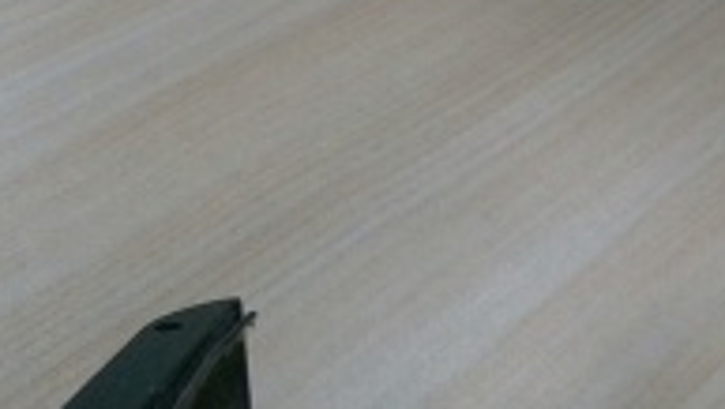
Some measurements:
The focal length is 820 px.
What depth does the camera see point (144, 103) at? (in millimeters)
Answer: 165 mm
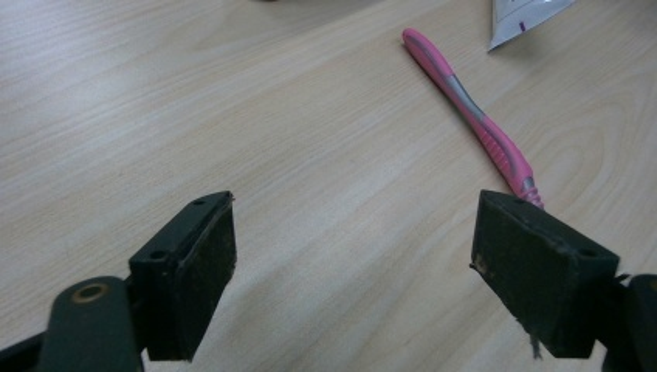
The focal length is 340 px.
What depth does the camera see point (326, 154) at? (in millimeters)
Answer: 158 mm
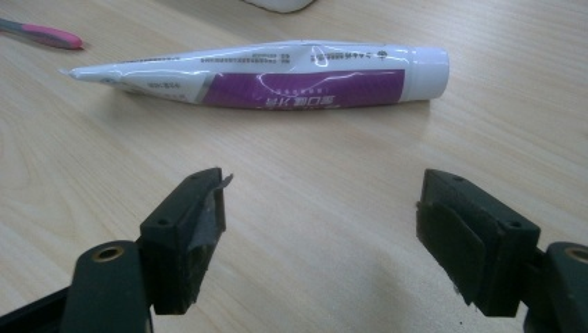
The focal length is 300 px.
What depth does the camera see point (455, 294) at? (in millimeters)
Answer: 121 mm
